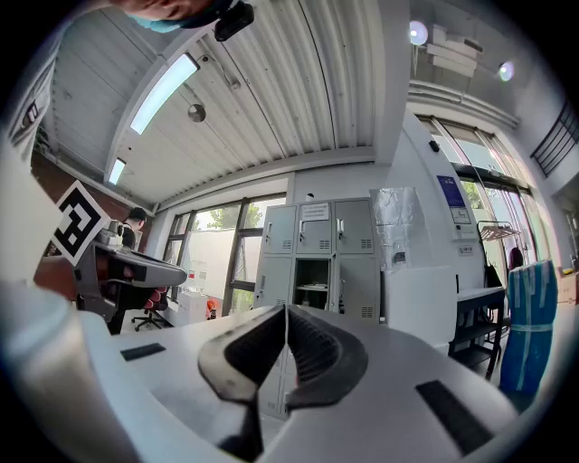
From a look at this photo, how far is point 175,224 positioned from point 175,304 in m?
2.173

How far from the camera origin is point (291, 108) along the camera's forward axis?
1202 mm

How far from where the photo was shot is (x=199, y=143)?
1550 millimetres

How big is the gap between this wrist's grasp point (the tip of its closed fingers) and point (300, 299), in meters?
1.042

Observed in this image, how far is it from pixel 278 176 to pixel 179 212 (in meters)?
3.021

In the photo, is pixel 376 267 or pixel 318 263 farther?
pixel 318 263

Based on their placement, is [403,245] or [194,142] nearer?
[403,245]

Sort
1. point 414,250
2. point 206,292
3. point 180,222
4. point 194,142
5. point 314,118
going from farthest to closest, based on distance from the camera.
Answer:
point 180,222
point 206,292
point 194,142
point 314,118
point 414,250

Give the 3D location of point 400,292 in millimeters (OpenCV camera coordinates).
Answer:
(640, 332, 628)

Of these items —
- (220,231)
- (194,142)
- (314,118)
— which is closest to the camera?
(314,118)

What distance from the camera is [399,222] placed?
0.858m

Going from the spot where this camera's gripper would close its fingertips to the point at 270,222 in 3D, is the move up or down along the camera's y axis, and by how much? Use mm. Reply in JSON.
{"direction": "up", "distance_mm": 159}

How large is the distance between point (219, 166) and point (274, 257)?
1.981 meters

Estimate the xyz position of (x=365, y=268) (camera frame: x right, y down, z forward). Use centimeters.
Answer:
(48.7, 21.3, 80.6)

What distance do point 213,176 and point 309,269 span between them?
240.1 centimetres

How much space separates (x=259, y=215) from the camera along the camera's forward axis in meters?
2.231

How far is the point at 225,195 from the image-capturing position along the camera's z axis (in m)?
2.367

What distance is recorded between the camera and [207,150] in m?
1.691

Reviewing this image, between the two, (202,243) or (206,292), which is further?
(202,243)

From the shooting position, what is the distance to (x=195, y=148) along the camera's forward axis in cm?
163.0

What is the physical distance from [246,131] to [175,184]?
2.195 meters

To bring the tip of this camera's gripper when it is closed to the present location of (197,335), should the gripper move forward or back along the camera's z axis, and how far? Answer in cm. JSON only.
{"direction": "back", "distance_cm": 5.6}

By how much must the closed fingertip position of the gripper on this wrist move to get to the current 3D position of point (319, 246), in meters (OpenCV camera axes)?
(0.223, 0.028, 0.855)

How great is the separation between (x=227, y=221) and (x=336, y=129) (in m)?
2.303

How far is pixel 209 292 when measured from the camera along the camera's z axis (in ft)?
6.834

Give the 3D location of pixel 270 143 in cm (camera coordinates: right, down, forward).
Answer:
(-25.6, -126.1, 165.7)

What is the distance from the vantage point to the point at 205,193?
2.483 m
